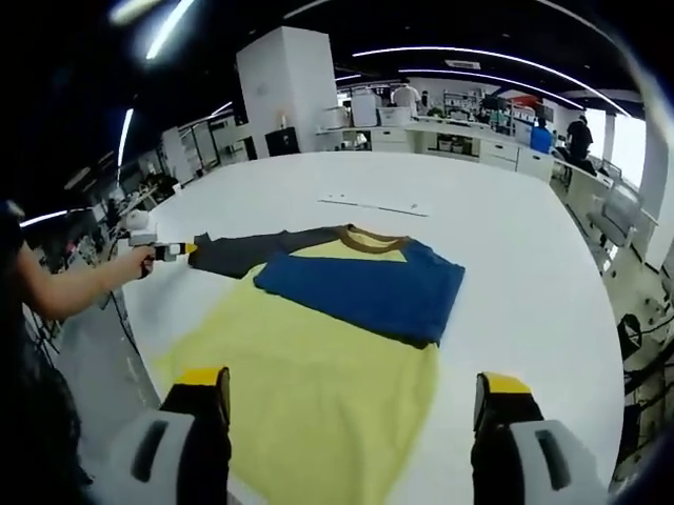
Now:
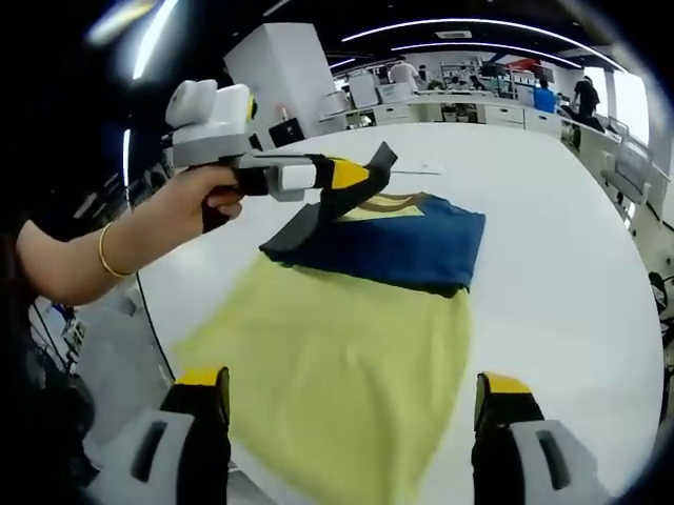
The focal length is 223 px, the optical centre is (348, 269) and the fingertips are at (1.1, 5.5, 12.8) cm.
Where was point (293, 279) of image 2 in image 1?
[275, 308]
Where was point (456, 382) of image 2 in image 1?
[419, 427]
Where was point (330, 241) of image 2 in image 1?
[313, 276]
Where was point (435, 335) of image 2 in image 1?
[404, 383]
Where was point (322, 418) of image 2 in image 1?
[297, 444]
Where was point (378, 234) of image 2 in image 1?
[360, 276]
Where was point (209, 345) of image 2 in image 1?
[189, 363]
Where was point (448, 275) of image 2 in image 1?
[421, 327]
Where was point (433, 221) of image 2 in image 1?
[414, 270]
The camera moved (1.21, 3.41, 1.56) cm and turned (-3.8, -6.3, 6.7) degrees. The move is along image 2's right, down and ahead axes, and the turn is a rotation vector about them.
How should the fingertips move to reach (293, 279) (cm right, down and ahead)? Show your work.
Same point in image 1: (275, 308)
Lens distortion: too large to triangulate
Depth by eye ≈ 30.2 cm
Right of the camera ≈ -7.7 cm
Down from the camera ≈ 1.4 cm
From the fingertips = (right, down, depth) - fingertips = (-7.7, 1.4, 30.2) - (1.1, 5.5, 12.8) = (-8.8, -4.1, 17.4) cm
Between the fingers? no
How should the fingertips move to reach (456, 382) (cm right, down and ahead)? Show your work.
Same point in image 1: (419, 427)
Lens distortion: too large to triangulate
Depth by eye ≈ 15.3 cm
Right of the camera ≈ 9.0 cm
Down from the camera ≈ 9.5 cm
From the fingertips = (right, down, depth) - fingertips = (9.0, 9.5, 15.3) - (1.1, 5.5, 12.8) = (7.9, 4.0, 2.5) cm
Between the fingers? no
